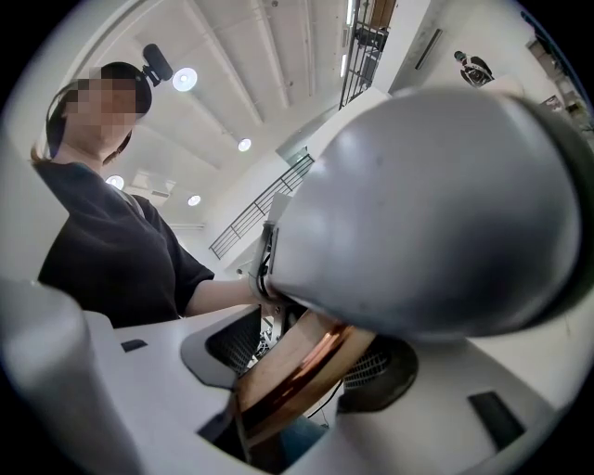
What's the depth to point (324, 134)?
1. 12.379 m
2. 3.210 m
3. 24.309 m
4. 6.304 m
2
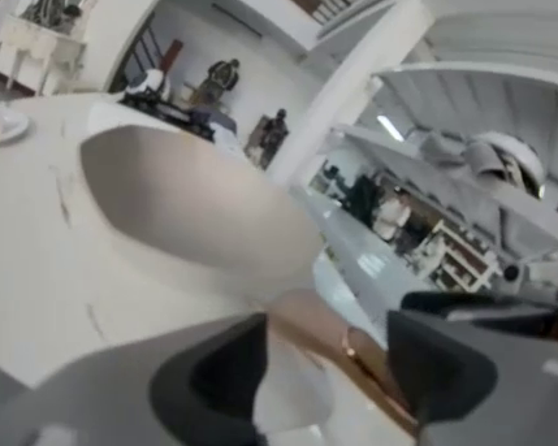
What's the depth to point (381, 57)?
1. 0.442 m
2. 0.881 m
2
